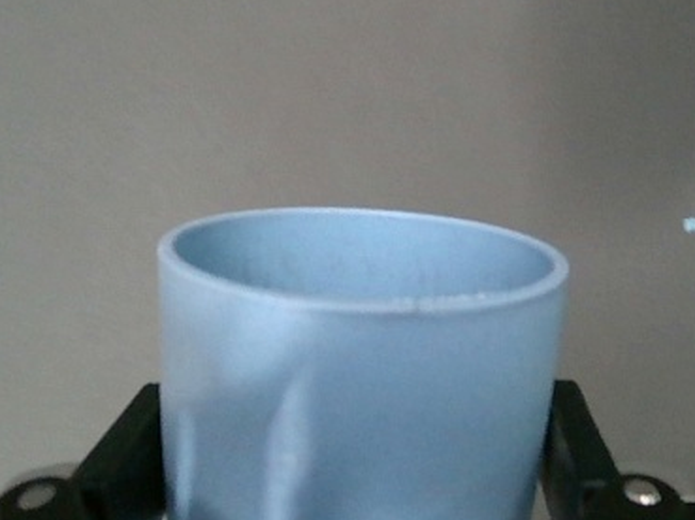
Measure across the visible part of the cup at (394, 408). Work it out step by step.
Actual size ≈ 6.8 cm
Opposite edges: (162, 408), (547, 408)
Size in pixels = 547 - 162 = 385 px
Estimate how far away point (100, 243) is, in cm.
36.0
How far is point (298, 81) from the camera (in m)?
0.34
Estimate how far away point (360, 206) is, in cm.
34.7
